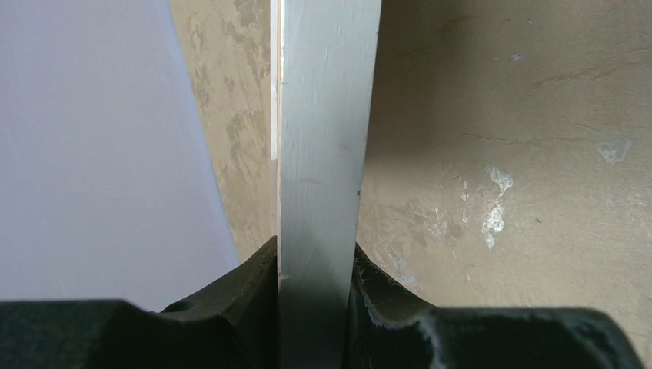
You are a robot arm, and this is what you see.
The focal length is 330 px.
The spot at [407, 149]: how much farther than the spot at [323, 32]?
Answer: 22.8cm
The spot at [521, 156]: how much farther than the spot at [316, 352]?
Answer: 13.5cm
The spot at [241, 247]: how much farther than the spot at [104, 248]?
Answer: 9.1cm
